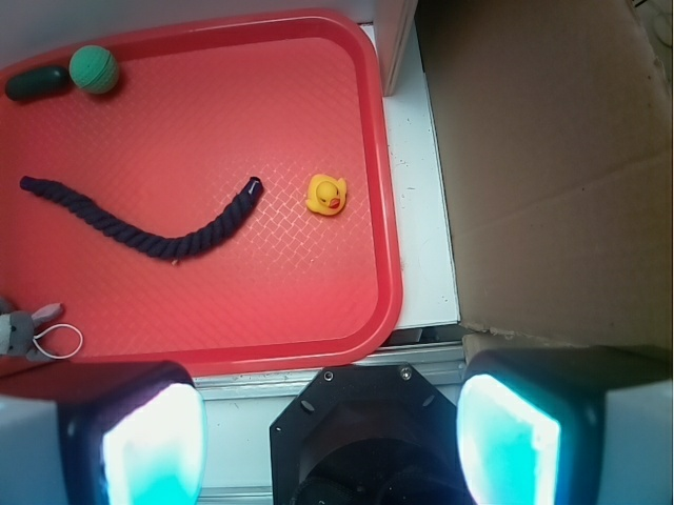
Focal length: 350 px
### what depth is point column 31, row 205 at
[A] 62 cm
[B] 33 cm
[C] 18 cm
[B] 33 cm

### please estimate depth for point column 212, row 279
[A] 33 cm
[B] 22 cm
[A] 33 cm

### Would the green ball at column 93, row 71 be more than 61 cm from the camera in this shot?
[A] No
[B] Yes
[A] No

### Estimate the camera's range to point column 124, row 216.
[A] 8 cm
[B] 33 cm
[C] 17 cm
[B] 33 cm

